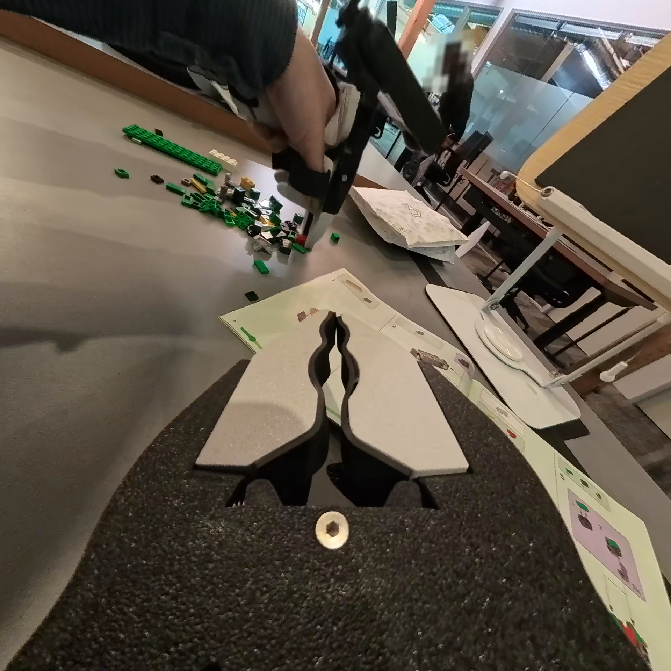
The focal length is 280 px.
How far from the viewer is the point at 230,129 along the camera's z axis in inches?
17.38

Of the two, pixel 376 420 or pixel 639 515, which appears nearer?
pixel 376 420

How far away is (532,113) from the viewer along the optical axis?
3757 millimetres

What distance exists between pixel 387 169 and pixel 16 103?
0.69 m

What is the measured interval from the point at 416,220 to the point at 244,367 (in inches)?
17.20

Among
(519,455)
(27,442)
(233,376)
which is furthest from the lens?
(27,442)

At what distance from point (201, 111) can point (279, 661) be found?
56.4 centimetres

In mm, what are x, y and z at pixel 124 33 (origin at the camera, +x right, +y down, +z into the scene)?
(-118, -169, 157)

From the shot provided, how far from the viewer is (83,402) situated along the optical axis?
0.13 m

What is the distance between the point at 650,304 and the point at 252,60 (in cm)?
219.9

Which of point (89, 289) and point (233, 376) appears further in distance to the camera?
point (89, 289)

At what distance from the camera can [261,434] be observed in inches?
2.77

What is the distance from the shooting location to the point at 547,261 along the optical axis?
1.46 m

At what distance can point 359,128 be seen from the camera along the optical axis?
23.1 cm

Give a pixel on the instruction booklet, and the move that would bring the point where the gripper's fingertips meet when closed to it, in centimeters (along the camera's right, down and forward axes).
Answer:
(326, 294), offset (-0.9, -3.2, 13.9)

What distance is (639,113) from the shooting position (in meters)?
0.30

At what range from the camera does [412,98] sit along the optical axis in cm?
23.8

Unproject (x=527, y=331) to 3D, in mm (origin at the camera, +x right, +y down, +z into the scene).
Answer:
(1745, -37, 2563)

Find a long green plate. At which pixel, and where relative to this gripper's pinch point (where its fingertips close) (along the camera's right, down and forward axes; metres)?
[174,149], offset (-0.183, -0.202, 0.176)

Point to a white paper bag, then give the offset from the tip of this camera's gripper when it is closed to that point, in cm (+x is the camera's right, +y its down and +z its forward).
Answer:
(406, 221), offset (10.8, -16.2, 28.2)
